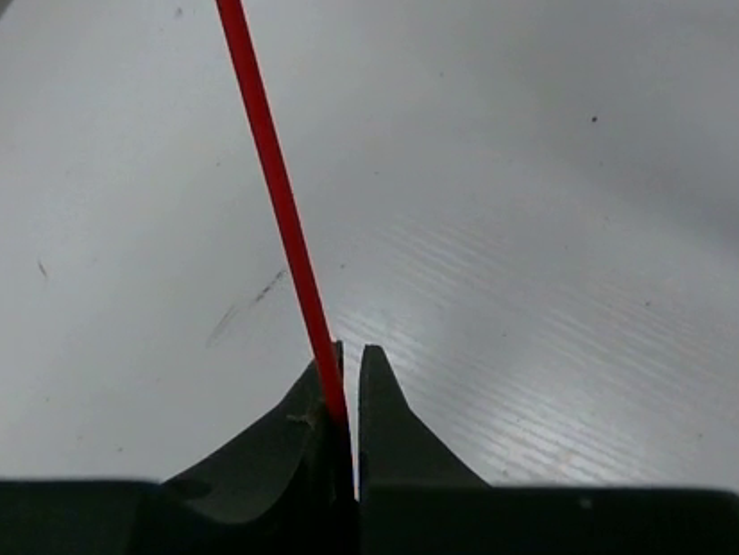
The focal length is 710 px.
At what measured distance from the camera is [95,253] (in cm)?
37.7

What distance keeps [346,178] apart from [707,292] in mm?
165

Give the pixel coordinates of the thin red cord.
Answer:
(262,138)

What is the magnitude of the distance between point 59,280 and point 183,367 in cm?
10.3

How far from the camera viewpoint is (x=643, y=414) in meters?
0.249

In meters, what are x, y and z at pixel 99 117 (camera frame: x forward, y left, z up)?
(0.415, 0.159, 0.095)

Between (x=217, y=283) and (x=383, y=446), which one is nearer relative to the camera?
(x=383, y=446)

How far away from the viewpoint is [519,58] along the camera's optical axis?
1.048 ft

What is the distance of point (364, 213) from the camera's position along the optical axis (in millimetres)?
322

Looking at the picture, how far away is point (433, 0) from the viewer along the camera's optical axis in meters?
0.350

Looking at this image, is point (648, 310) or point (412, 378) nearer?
point (648, 310)

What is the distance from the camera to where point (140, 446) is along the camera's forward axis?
0.325 metres

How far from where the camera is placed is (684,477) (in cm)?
23.8

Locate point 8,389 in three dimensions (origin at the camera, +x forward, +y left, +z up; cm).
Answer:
(36.8, 18.9, -5.9)

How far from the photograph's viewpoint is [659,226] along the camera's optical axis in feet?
0.885

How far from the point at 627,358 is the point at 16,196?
35.3 cm

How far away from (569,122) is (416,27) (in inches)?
3.89

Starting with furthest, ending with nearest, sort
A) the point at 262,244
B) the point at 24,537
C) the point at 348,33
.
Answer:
the point at 348,33 → the point at 262,244 → the point at 24,537
